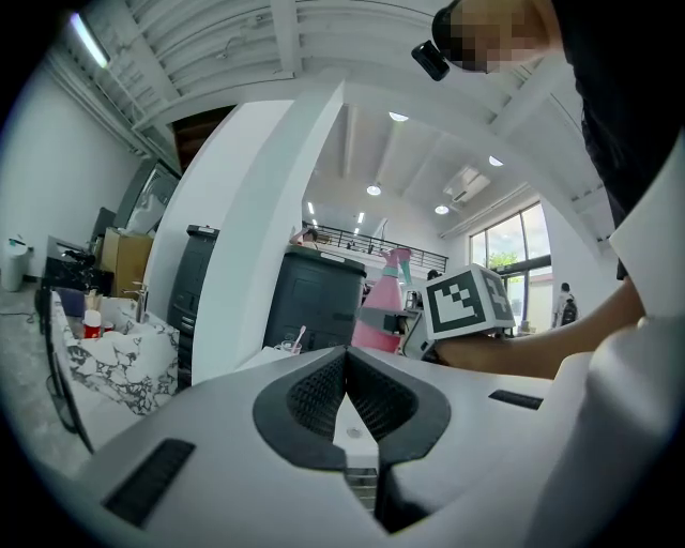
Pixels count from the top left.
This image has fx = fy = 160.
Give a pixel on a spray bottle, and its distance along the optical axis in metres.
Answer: column 384, row 292, 0.27 m
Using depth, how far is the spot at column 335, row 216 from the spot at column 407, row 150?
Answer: About 4.02 m.
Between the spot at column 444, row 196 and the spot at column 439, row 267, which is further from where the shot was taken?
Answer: The spot at column 439, row 267.
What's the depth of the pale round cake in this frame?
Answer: No pale round cake in this image.
